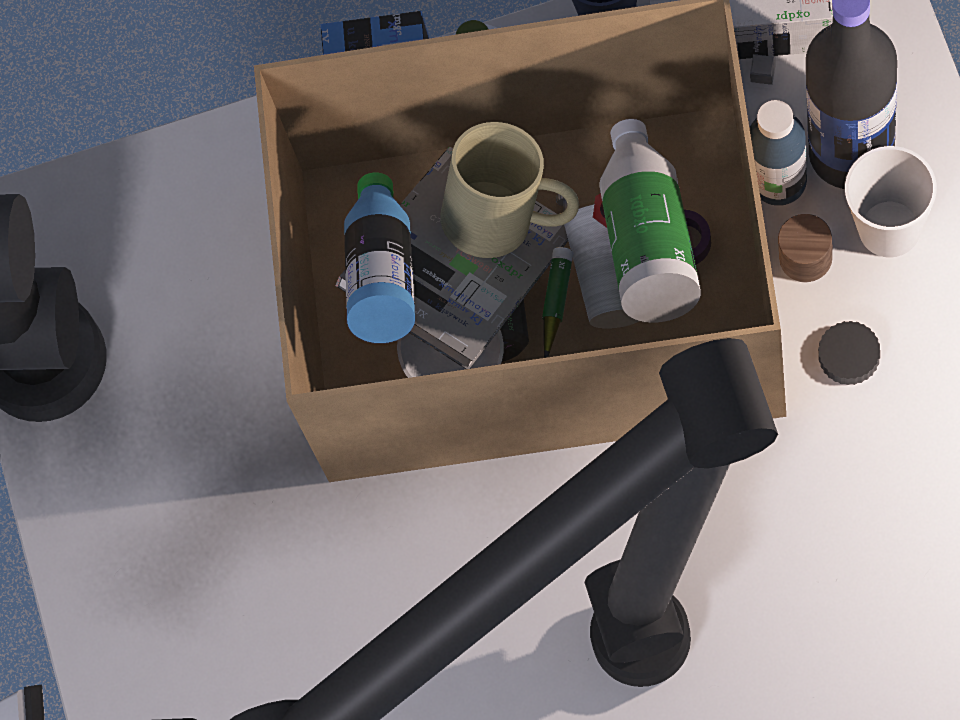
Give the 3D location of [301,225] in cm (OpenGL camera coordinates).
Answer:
(-15.7, 11.8, -279.3)

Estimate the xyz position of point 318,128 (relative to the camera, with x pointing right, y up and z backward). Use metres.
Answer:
(-0.141, 0.202, -2.779)

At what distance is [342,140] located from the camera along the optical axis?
9.214ft

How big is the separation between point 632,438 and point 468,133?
525 millimetres

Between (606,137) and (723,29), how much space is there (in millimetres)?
196

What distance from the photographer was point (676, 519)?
2.326 m

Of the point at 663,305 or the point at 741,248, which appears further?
the point at 741,248

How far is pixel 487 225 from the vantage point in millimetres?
2646

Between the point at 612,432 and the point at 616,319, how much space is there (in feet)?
0.326

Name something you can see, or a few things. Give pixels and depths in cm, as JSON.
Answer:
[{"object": "cup", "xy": [890, 198], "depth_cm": 278.1}]

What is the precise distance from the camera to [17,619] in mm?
3494

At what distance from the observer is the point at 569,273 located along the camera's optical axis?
2.699 metres

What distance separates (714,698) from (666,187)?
0.431 meters

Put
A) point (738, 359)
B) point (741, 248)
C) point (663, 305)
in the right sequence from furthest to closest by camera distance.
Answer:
point (741, 248) → point (663, 305) → point (738, 359)

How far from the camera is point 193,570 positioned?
2748mm

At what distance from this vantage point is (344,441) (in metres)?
2.664

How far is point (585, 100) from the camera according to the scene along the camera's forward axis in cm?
278.8
